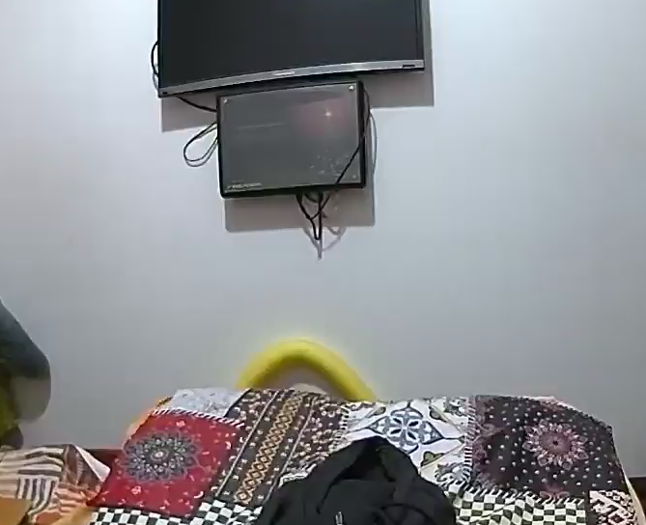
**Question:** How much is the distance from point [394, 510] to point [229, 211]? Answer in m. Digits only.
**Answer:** 1.22

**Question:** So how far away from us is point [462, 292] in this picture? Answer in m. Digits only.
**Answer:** 1.60

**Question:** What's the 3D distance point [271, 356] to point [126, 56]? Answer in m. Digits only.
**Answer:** 1.01

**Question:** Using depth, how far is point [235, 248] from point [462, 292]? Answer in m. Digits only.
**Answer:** 0.64

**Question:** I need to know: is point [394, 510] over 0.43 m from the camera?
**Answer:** Yes

